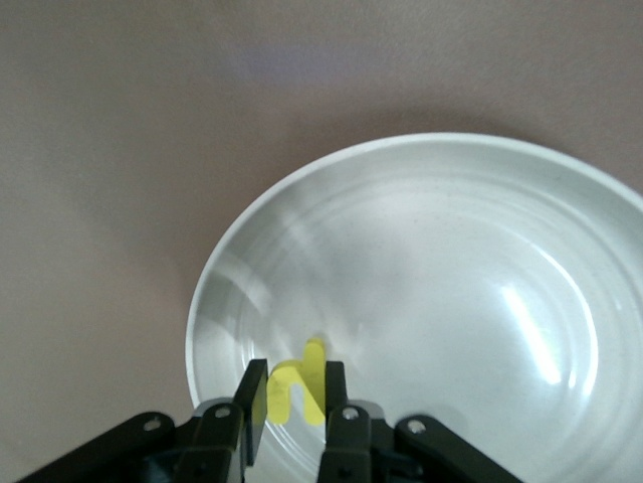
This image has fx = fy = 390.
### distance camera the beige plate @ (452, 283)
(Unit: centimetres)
15.4 cm.

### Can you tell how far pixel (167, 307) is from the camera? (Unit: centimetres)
18.8 cm.

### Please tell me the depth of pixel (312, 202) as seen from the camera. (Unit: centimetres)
14.8 cm.

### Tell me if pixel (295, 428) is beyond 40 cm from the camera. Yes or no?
No.

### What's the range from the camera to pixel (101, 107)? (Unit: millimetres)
167 mm.

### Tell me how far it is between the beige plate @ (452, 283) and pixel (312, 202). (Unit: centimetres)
6.3 cm.

